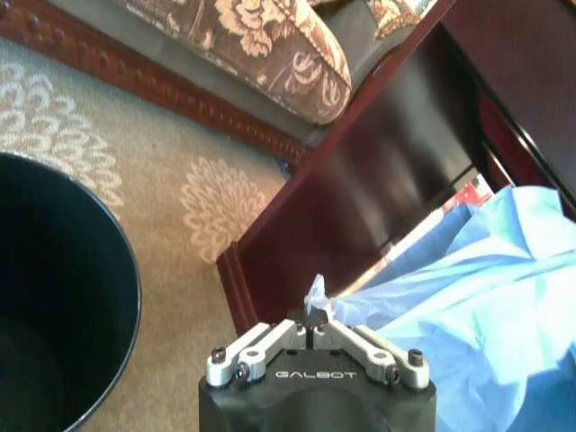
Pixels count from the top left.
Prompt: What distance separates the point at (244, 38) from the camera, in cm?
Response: 70.2 centimeters.

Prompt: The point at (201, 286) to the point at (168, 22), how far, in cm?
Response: 44.0 centimeters.

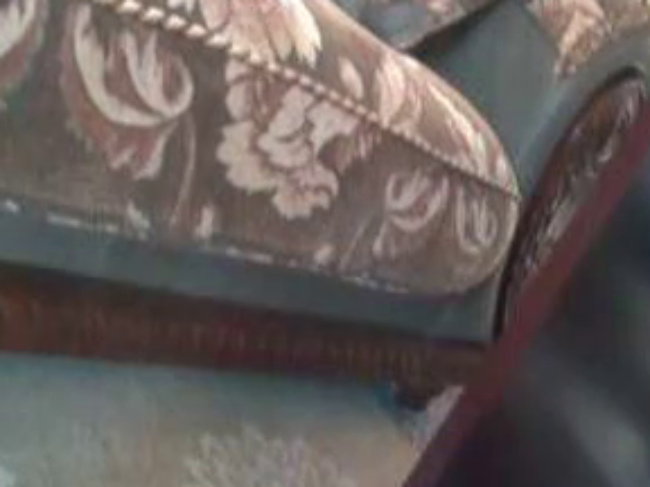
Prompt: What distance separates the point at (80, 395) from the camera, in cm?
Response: 96.4 centimeters.

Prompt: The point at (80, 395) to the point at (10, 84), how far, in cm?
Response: 42.4 centimeters.

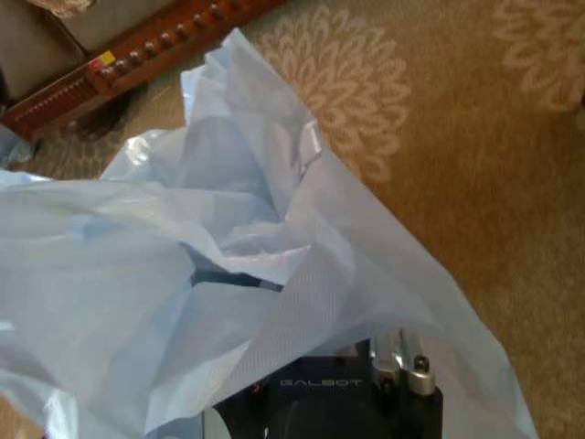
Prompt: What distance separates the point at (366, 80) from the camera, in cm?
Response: 57.9 centimeters.

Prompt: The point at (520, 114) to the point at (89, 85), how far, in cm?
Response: 85.3 centimeters.

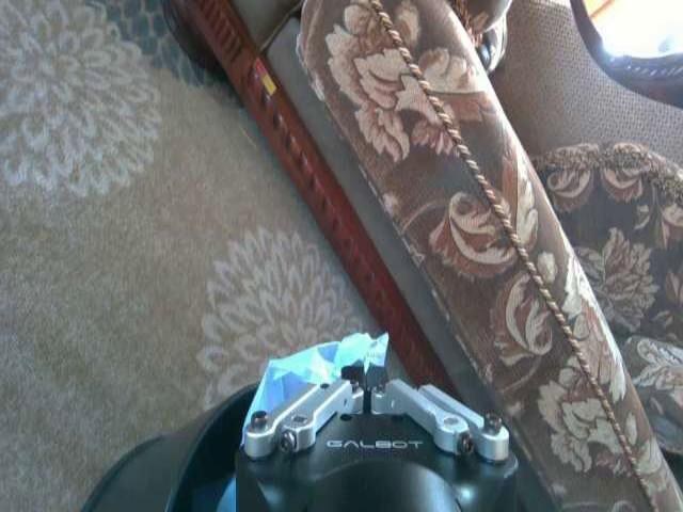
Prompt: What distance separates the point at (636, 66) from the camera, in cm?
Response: 120.9 centimeters.

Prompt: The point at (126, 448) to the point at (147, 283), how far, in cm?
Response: 18.3 centimeters.

